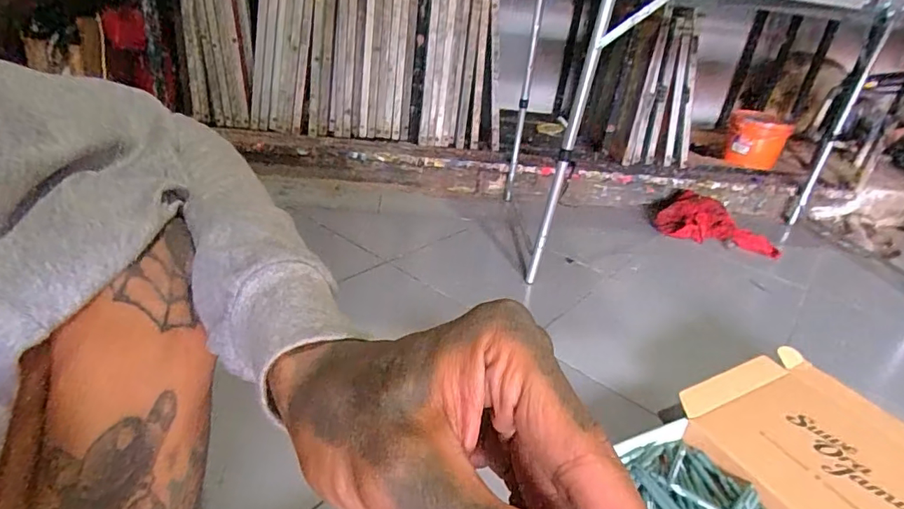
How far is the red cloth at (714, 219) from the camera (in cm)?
151.2
